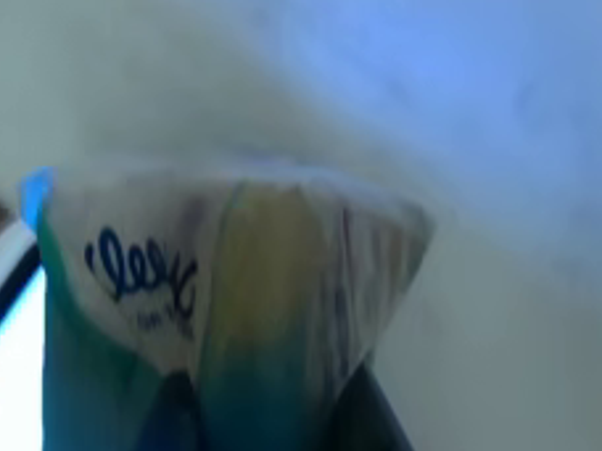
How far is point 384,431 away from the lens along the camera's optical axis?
80 mm

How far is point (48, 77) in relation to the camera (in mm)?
257

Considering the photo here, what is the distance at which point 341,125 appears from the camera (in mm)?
233

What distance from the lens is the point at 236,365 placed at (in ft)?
0.283

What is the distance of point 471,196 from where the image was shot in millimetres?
235

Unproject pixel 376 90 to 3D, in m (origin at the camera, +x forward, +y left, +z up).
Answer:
(0.223, -0.019, 0.035)

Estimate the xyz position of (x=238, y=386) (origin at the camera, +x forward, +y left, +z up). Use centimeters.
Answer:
(8.6, 0.6, -1.6)

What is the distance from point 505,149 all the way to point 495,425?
0.358ft

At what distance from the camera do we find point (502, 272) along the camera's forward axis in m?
0.249

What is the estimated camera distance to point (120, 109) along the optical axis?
255 mm

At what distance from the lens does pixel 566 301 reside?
9.77 inches

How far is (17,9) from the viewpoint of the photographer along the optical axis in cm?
24.3

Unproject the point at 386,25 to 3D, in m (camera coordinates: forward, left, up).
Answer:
(0.210, -0.021, 0.050)
